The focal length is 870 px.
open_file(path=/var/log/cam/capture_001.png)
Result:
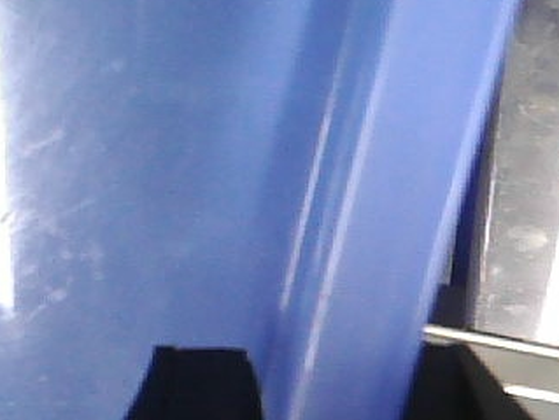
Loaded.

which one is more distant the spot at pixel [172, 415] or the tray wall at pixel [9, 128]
The tray wall at pixel [9, 128] is further.
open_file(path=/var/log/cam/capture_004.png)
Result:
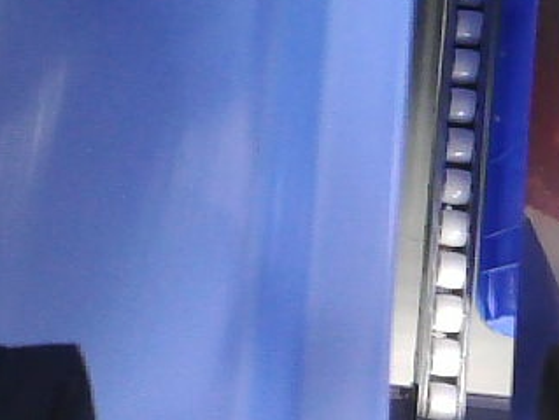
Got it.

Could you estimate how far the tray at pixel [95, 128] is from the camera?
Its depth is about 24.2 cm.
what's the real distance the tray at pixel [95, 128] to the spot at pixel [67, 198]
roughly 2.1 cm
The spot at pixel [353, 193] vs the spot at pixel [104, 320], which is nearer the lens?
The spot at pixel [353, 193] is nearer the lens.
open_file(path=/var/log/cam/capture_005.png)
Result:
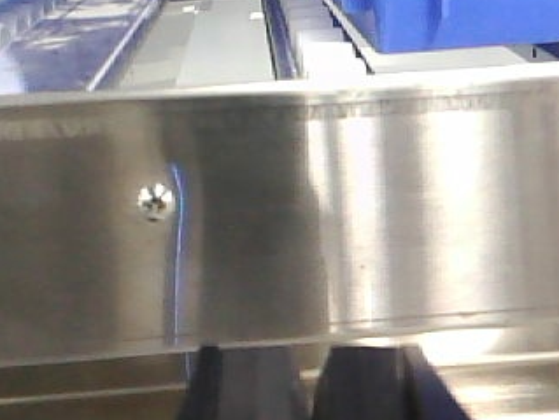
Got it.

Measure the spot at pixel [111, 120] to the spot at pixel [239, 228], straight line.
Around 4.1 cm, point to point.
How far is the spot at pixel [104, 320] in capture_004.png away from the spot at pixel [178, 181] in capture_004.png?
Straight line: 4.3 cm.
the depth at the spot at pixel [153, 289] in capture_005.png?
About 22.2 cm.
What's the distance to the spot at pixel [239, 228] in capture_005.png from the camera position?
Its depth is about 21.7 cm.
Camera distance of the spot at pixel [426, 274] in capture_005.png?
Approximately 22.5 cm.
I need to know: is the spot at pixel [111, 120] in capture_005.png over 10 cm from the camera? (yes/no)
yes
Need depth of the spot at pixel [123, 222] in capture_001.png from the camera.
It's roughly 17.0 cm from the lens.
